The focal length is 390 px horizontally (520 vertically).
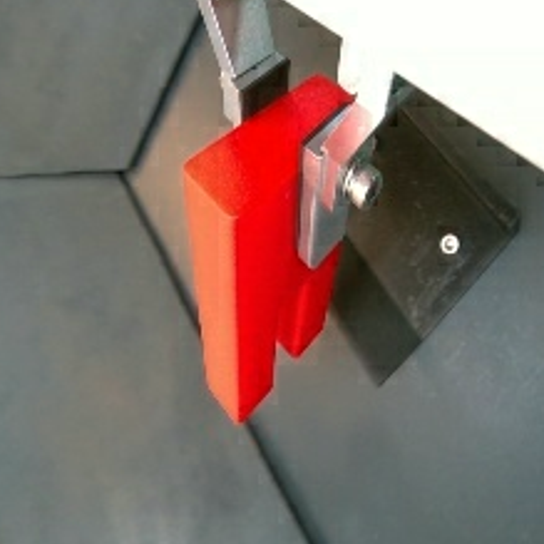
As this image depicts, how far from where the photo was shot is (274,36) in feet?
1.06

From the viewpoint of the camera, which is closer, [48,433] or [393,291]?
[393,291]

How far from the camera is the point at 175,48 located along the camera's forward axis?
36.8 cm

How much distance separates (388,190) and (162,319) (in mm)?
219

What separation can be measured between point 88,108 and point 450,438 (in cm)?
39.1

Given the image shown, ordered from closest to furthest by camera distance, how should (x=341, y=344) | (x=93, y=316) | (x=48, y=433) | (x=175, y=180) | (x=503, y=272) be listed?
(x=503, y=272) → (x=341, y=344) → (x=48, y=433) → (x=93, y=316) → (x=175, y=180)

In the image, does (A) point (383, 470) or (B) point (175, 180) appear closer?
(A) point (383, 470)

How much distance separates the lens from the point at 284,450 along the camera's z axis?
0.32 m

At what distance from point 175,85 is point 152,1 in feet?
0.19

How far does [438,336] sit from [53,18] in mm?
389

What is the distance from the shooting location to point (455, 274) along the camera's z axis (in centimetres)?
24.4

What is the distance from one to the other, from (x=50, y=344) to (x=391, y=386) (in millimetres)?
296

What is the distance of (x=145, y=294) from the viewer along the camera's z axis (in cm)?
37.1

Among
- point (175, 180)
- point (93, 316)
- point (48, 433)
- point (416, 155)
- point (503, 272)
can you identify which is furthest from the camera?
point (175, 180)

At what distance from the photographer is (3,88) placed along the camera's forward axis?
0.38 metres

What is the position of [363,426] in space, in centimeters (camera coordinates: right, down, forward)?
(6.8, 8.6, 28.4)

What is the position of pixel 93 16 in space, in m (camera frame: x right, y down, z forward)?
(-0.164, -0.177, 0.357)

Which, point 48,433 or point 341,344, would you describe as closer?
point 341,344

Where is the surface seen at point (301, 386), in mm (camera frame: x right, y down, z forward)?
(24, 69, 311)

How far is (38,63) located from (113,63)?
0.07 meters

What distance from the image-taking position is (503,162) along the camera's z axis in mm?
236

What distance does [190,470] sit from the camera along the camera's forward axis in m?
0.31

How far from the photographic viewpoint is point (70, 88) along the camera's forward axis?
1.254 ft
